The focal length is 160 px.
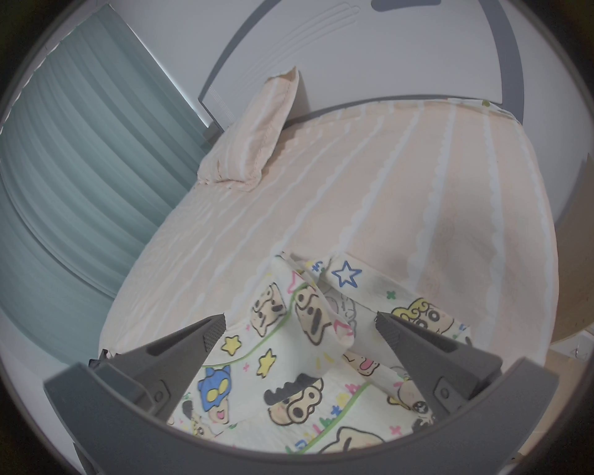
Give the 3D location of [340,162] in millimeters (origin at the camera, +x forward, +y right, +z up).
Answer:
(264, 78, 134)

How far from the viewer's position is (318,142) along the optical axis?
0.356 metres

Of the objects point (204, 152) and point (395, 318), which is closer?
point (395, 318)

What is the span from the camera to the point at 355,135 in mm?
299

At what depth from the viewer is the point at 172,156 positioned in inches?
41.54

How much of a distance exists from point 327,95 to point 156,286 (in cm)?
77.4

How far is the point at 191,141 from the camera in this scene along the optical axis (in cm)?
114.3

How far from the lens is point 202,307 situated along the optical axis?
21.8 centimetres

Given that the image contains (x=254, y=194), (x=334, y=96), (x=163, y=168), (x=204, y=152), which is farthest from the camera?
(x=204, y=152)

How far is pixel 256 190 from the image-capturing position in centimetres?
35.1

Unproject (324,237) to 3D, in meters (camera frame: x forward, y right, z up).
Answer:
(0.188, 0.033, 0.001)

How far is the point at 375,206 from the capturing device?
0.177 metres

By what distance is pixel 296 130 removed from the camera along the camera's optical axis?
0.478 m

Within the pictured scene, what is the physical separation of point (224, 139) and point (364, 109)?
0.646m

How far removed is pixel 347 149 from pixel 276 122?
260 mm

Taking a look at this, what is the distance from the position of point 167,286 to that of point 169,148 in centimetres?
134.0

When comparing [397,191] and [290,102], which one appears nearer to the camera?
[397,191]

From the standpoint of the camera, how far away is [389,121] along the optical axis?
270 mm

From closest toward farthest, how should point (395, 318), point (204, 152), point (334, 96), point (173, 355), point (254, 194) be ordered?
point (173, 355) → point (395, 318) → point (254, 194) → point (334, 96) → point (204, 152)

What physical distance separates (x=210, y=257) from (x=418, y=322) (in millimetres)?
322

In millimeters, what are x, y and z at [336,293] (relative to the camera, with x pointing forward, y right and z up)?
(144, 37, -52)

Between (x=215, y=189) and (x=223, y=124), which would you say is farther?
(x=223, y=124)

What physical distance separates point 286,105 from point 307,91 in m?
0.113
